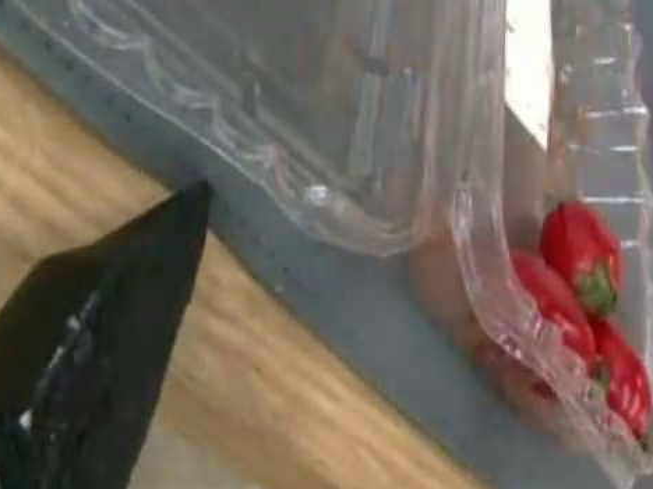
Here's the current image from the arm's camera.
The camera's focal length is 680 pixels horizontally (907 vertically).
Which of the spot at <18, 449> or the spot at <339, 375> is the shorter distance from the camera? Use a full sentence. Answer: When the spot at <18, 449> and the spot at <339, 375> are compared by distance to the camera, the closer is the spot at <18, 449>.
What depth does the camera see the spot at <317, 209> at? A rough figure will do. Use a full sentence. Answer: The estimated depth of the spot at <317, 209> from the camera is 6 inches.
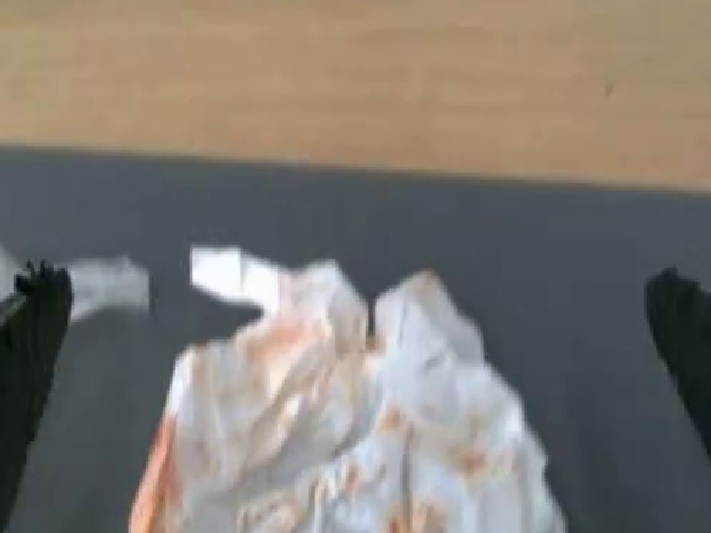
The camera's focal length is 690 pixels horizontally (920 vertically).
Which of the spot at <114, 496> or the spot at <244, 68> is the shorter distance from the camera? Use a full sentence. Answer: When the spot at <114, 496> and the spot at <244, 68> are compared by distance to the camera, the closer is the spot at <114, 496>.
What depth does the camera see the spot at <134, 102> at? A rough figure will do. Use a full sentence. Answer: The estimated depth of the spot at <134, 102> from the camera is 10 inches.
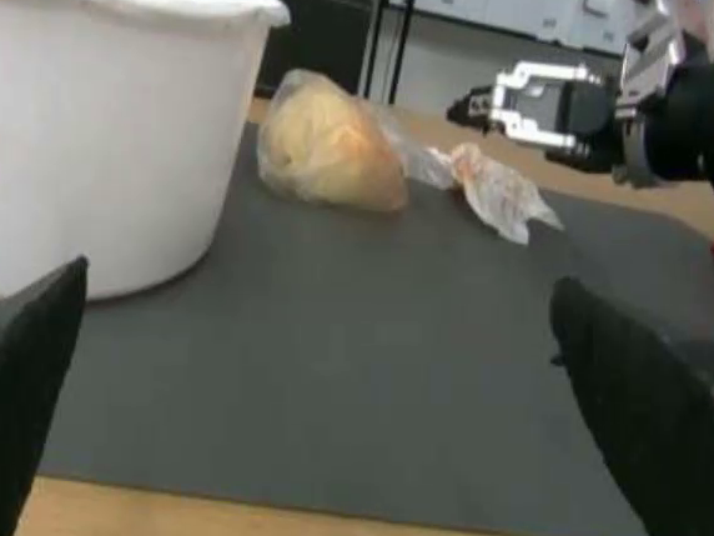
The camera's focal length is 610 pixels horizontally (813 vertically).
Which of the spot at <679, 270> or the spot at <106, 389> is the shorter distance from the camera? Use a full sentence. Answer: When the spot at <679, 270> and the spot at <106, 389> are compared by distance to the camera, the closer is the spot at <106, 389>.
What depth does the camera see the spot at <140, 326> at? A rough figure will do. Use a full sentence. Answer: The estimated depth of the spot at <140, 326> from the camera is 9 inches.
